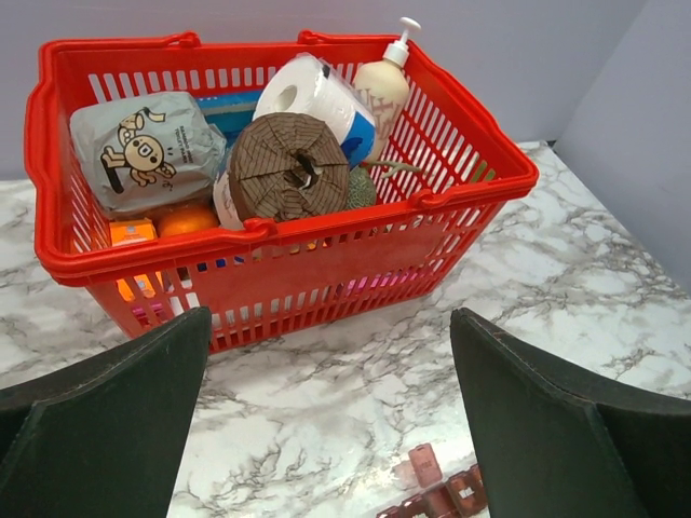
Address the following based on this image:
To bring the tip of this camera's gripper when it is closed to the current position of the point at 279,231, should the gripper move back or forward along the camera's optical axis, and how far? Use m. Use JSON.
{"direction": "forward", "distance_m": 0.183}

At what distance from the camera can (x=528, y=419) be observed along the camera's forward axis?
0.283 ft

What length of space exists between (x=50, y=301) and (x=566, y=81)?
958 mm

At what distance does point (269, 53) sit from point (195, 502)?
1.682ft

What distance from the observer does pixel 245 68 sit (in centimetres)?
52.9

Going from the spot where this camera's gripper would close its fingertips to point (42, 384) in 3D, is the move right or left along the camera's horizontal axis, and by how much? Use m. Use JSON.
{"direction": "left", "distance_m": 0.054}

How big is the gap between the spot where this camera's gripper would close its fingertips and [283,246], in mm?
225

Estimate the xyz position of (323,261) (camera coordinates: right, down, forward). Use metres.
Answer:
(-0.024, -0.002, 0.412)

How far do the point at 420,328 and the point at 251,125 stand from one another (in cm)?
35.1

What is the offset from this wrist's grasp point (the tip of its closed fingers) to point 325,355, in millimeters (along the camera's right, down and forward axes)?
(-22, 96, 382)

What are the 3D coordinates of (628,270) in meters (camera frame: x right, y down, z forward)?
(0.484, 0.011, 0.722)

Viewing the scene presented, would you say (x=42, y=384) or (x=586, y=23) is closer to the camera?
(x=42, y=384)

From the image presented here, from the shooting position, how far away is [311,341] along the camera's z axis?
0.540 meters

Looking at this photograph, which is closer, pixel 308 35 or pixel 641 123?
pixel 308 35

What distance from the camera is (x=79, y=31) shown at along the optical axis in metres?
0.513

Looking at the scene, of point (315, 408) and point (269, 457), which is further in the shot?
point (315, 408)

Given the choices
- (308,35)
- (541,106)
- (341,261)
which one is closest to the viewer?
(341,261)

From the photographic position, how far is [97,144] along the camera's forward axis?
0.403 m

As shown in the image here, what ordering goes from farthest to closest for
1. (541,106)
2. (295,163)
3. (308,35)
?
(541,106)
(308,35)
(295,163)

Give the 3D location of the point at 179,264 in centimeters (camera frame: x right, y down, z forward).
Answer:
(-12.6, 0.1, 31.5)

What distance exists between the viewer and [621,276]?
0.707 metres

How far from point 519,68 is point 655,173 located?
317 millimetres

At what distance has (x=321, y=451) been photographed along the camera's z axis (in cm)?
45.8

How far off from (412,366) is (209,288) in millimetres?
285

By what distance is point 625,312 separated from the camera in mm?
658

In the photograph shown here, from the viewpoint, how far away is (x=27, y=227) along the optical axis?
57.6cm

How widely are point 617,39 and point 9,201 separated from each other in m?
1.066
